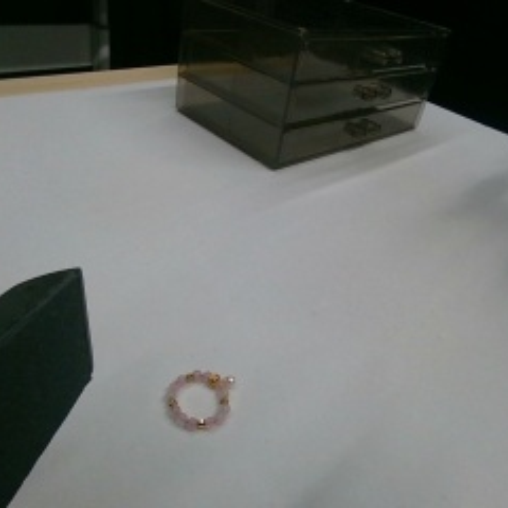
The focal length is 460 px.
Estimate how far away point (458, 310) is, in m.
0.275
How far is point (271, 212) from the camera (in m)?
0.320
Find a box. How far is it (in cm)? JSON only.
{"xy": [305, 81], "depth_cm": 33.8}
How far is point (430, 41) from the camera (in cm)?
42.5
